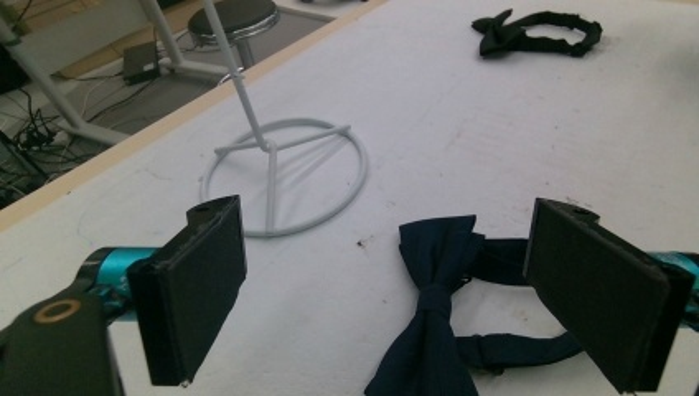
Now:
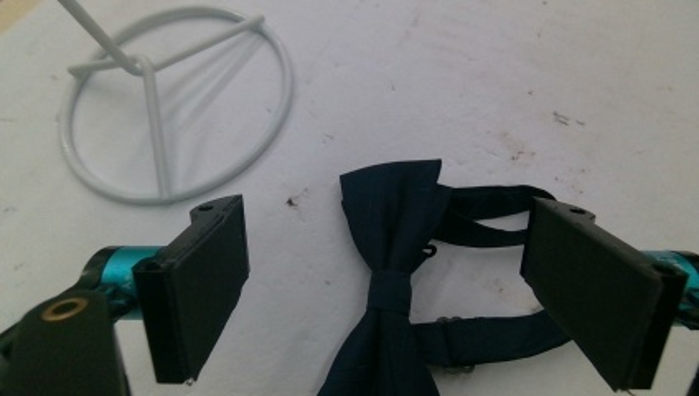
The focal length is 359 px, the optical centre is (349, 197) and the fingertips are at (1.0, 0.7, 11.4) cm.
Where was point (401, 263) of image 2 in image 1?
[444, 280]
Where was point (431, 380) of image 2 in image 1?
[466, 369]
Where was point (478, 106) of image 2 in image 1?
[506, 190]
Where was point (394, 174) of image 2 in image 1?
[440, 224]
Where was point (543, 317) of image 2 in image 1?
[562, 339]
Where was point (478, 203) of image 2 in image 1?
[506, 251]
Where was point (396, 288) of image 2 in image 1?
[440, 297]
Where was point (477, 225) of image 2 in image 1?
[503, 263]
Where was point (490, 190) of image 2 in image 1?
[515, 242]
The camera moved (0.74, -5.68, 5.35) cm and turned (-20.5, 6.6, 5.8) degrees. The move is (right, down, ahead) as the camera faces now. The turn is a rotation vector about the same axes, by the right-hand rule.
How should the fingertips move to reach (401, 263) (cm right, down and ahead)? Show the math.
Same point in image 1: (444, 280)
Lens distortion: small
Corrected for the turn = (444, 280) rotated by (20.5, -6.6, -5.8) degrees = (401, 142)
Disparity in y = 142 - 263 = -121 px
Pixels from centre = 142 - 197 = -55 px
Depth = (focal length * move down - pixels from centre * move ahead) / disparity = (359 * (-5.68) - (-55) * 5.35) / (-121) = (-2039.12 - (-294.25)) / (-121) = -1744.87 / (-121) = 14.4 cm
Right of the camera = (x - centre x) * depth / focal length = (401 - 349) * 14.4 / 359 = 2.1 cm
Down from the camera = (y - centre y) * depth / focal length = (263 - 197) * 14.4 / 359 = 2.6 cm
Offset = (right, down, depth) - fingertips = (2.1, 2.6, 14.4) - (1.0, 0.7, 11.4) = (1.1, 1.9, 3.0) cm
Between the fingers? no
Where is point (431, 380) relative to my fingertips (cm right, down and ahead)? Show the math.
Same point in image 1: (466, 369)
Lens distortion: small
Corrected for the turn = (466, 369) rotated by (20.5, -6.6, -5.8) degrees = (422, 217)
Disparity in y = 217 - 380 = -163 px
Pixels from centre = 217 - 197 = 20 px
Depth = (focal length * move down - pixels from centre * move ahead) / disparity = (359 * (-5.68) - 20 * 5.35) / (-163) = (-2039.12 - 107) / (-163) = -2146.12 / (-163) = 13.2 cm
Right of the camera = (x - centre x) * depth / focal length = (431 - 349) * 13.2 / 359 = 3.0 cm
Down from the camera = (y - centre y) * depth / focal length = (380 - 197) * 13.2 / 359 = 6.7 cm
Offset = (right, down, depth) - fingertips = (3.0, 6.7, 13.2) - (1.0, 0.7, 11.4) = (2.0, 6.0, 1.8) cm
Between the fingers? no
